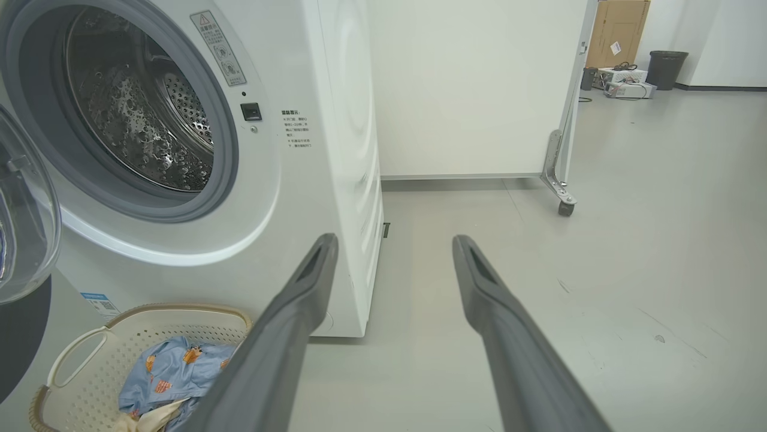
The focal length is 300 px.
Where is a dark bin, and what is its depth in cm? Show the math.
Location: (664, 66)
Edge pixels: (648, 67), (679, 72)
Apparent size = sqrt((679 - 648)^2 + (72 - 67)^2) = 31 px
Physical size: about 22.0 cm
Depth = focal length * physical size / apparent size = 300 * 22.0 / 31 = 212.9 cm
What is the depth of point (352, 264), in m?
0.477
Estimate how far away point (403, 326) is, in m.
0.609
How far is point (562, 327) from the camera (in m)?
0.580
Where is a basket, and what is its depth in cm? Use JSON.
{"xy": [90, 348], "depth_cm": 46.0}
